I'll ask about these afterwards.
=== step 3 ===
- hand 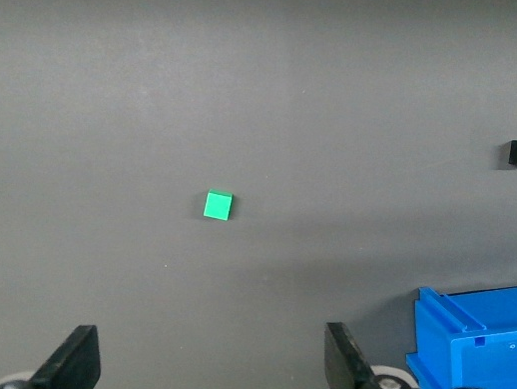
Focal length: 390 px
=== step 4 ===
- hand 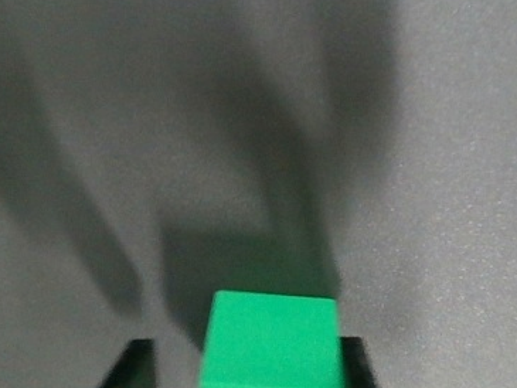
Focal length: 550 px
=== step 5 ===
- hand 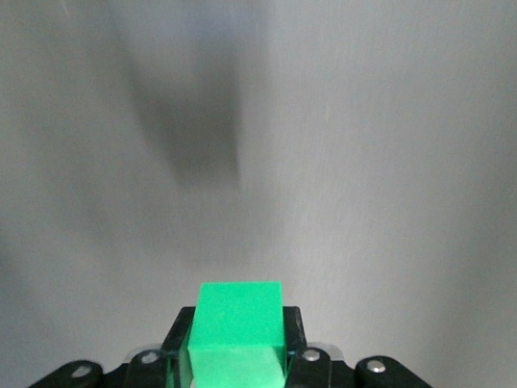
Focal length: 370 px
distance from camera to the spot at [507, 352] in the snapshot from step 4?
16 centimetres

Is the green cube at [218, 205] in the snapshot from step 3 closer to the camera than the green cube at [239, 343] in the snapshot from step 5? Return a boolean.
False

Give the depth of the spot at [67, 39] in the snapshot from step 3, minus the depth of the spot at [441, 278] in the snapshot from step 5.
28 centimetres

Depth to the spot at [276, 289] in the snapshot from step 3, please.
62 centimetres

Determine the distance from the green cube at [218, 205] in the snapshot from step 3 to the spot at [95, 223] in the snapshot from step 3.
19 centimetres

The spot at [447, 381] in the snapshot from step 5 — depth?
33 centimetres

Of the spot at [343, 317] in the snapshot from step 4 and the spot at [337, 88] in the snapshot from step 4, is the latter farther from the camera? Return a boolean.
False

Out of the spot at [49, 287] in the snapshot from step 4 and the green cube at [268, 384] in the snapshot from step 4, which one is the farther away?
The spot at [49, 287] in the snapshot from step 4

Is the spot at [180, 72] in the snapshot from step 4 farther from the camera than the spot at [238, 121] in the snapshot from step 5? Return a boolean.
False

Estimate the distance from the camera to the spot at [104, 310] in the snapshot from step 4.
16 centimetres

